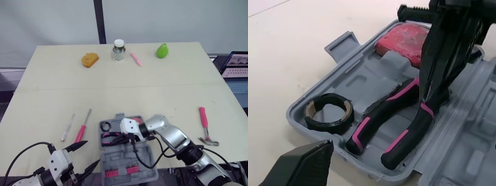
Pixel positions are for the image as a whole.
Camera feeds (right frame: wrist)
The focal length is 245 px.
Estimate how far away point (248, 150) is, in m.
0.20
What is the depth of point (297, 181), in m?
0.07
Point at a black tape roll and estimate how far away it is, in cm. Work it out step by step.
Position in the image: (325, 122)
Opposite edges: (304, 111), (354, 115)
Span in pixels = √((354 − 304)² + (115 − 111)²) = 50 px
Actual span ≈ 4.3 cm
Distance = focal length × actual span / span in pixels = 245 × 4.3 / 50 = 21.1 cm
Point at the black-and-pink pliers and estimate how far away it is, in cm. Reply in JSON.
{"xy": [407, 142], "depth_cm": 18.7}
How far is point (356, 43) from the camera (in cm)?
28.2
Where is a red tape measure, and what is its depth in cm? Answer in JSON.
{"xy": [403, 39], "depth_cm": 28.7}
